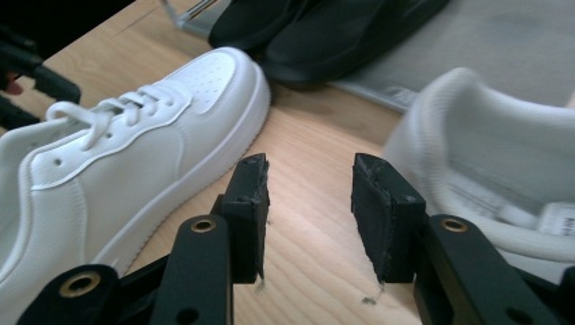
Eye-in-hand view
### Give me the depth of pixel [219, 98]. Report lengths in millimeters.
229 millimeters.

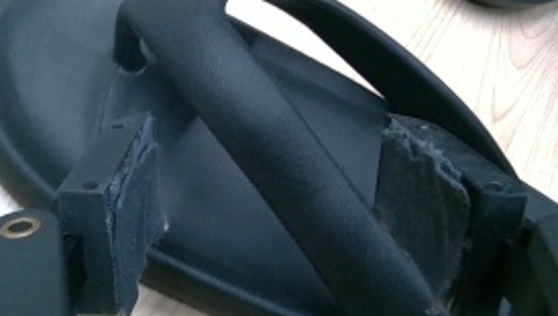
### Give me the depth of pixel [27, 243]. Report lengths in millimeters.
62 millimeters.

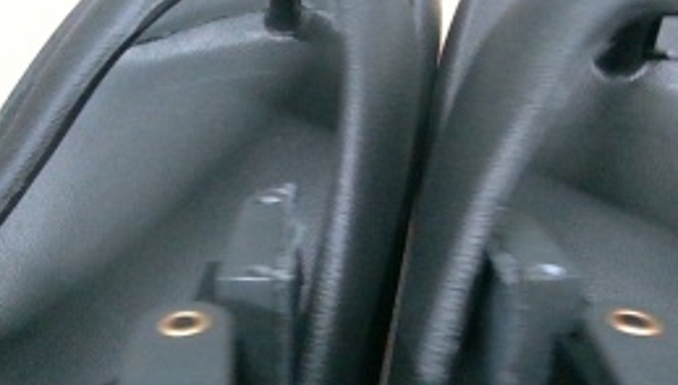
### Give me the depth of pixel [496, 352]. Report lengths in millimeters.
77 millimeters.

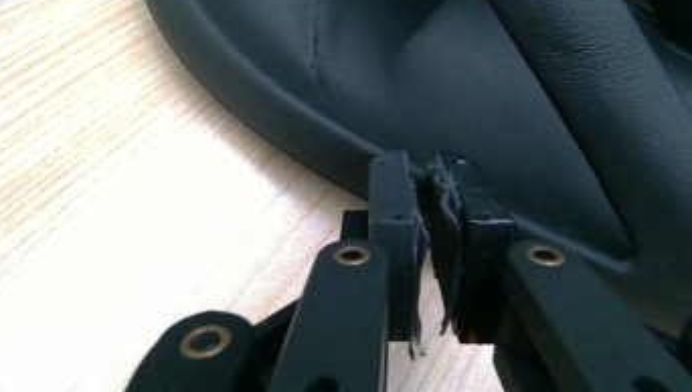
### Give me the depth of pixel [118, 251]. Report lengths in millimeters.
109 millimeters.

